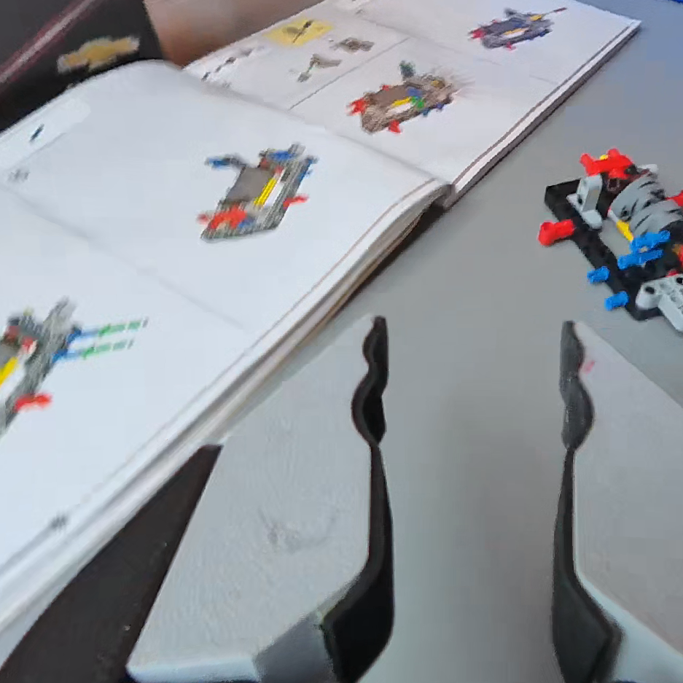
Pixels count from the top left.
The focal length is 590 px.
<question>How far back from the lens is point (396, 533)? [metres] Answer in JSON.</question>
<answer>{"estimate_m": 0.184}</answer>
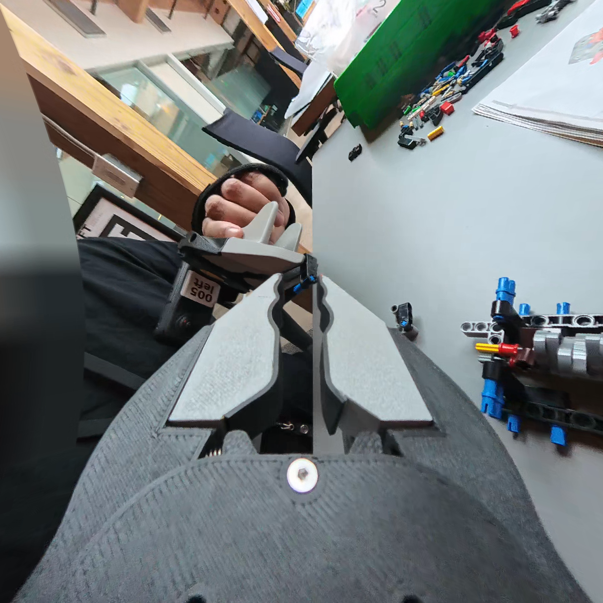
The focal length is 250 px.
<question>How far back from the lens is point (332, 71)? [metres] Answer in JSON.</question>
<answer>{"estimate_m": 0.462}</answer>
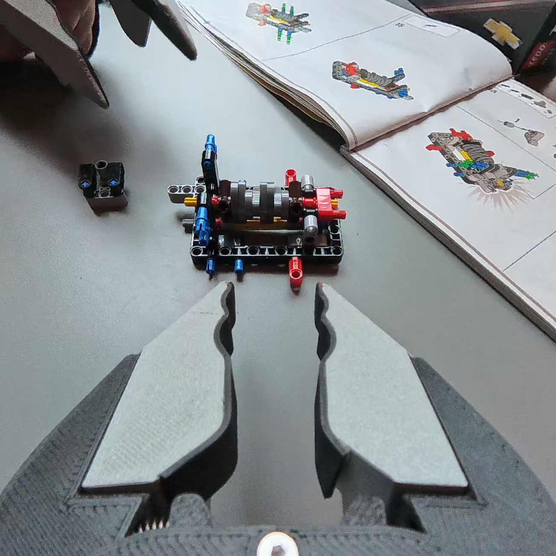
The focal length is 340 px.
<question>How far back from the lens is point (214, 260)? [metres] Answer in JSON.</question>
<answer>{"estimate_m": 0.198}</answer>
